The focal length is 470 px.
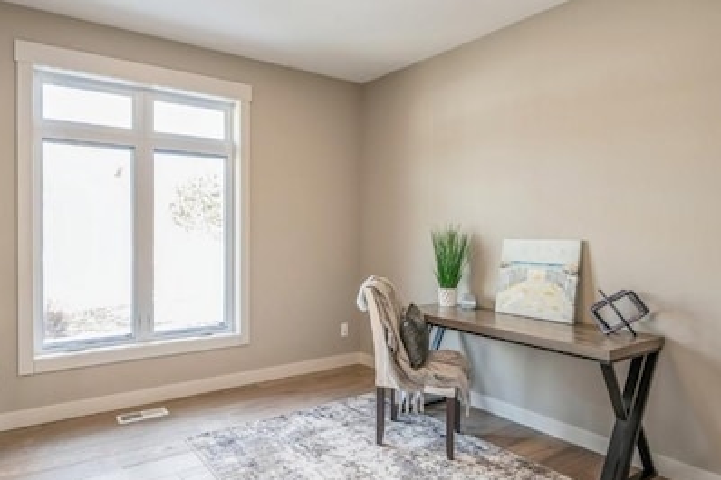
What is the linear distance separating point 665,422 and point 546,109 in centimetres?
191

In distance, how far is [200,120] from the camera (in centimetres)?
357

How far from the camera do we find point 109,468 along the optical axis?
2307 millimetres

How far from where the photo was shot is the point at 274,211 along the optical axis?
12.9ft

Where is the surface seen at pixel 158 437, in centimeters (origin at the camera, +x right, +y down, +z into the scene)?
(-125, 121, 269)

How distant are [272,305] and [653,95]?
291cm

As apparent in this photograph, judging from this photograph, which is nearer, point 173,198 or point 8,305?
point 8,305

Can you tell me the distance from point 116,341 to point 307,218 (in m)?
1.88

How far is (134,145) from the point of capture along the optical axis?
3173 mm

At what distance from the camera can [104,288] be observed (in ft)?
10.1

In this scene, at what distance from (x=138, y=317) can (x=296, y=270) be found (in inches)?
55.4

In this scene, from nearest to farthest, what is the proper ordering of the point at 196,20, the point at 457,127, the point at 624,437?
the point at 624,437, the point at 196,20, the point at 457,127

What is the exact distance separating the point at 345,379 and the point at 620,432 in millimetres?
2093

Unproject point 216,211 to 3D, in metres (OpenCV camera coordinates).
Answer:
(-1.21, -0.24, 3.69)

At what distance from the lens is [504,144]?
136 inches

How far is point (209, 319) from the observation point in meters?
3.69

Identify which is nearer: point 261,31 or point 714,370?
point 714,370

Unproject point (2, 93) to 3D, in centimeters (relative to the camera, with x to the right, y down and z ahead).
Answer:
(-223, -91, 258)

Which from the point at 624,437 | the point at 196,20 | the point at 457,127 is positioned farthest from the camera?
the point at 457,127

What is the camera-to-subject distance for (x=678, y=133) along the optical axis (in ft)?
8.87

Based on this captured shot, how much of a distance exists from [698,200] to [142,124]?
3372 mm

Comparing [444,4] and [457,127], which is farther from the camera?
[457,127]

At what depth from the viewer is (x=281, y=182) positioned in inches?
157
